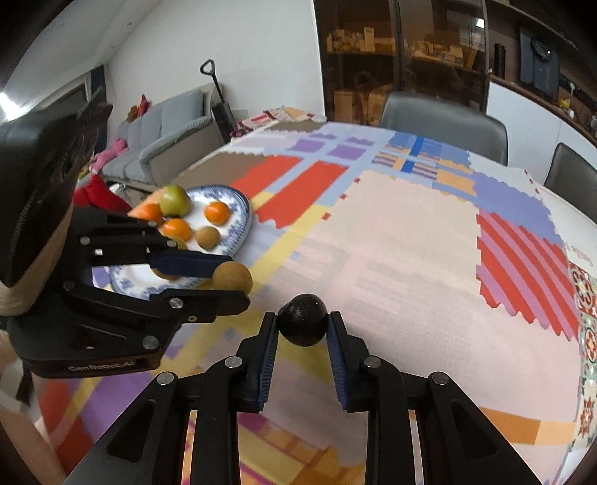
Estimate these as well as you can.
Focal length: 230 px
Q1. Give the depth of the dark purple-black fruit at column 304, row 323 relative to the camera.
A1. approx. 10.5 centimeters

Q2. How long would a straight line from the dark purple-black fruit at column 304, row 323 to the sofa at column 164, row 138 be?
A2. approx. 194.3 centimeters

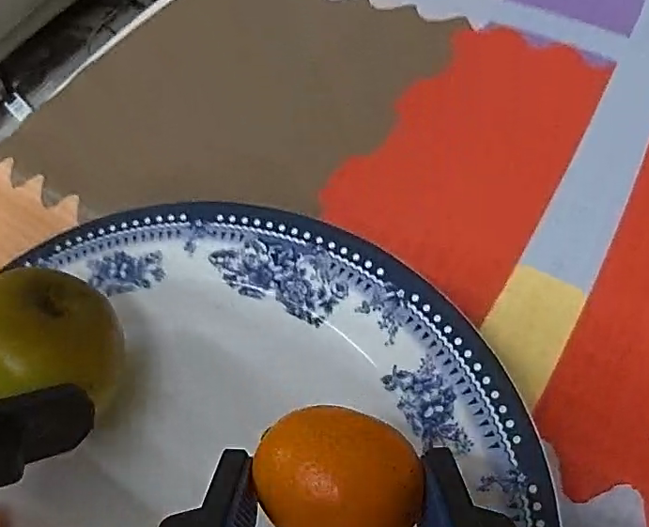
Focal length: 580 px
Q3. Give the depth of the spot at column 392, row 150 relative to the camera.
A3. approx. 21.0 centimeters

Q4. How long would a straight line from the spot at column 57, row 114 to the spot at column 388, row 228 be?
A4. approx. 17.7 centimeters

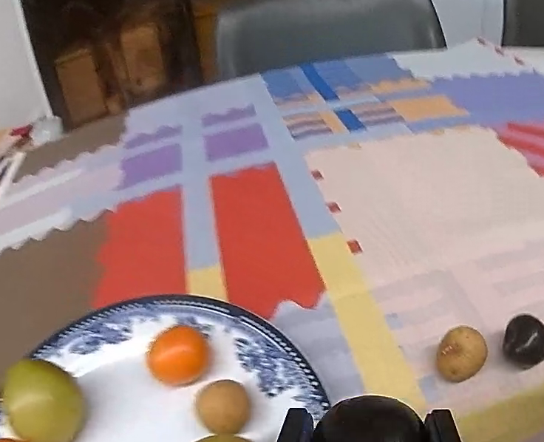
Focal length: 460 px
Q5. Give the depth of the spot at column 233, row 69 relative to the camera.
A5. approx. 65.6 centimeters

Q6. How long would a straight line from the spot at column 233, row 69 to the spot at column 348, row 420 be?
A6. approx. 62.5 centimeters

